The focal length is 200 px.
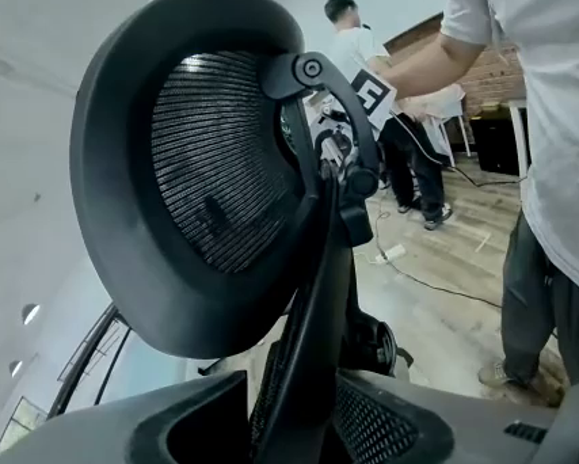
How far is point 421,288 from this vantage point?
3.953 ft

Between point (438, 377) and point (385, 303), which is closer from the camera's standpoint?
point (438, 377)

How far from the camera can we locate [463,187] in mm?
1664

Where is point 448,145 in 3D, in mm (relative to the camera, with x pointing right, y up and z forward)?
(1619, 962, 1808)

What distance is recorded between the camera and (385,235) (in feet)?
6.149

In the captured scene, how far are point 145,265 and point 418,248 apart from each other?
1.782 meters

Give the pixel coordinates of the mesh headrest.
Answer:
[195,186]

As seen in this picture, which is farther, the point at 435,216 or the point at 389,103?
the point at 435,216

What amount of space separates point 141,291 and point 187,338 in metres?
0.037

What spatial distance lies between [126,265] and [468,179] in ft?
8.306

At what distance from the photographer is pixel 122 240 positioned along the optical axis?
3.58 inches

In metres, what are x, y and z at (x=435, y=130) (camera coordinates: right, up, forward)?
(1.397, 1.040, 1.715)

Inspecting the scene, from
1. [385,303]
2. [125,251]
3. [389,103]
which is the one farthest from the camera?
[385,303]

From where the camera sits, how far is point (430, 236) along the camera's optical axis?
1502mm

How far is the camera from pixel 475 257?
1099 mm

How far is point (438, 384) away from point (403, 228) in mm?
1389

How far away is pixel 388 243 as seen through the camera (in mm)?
1762

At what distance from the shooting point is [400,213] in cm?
201.3
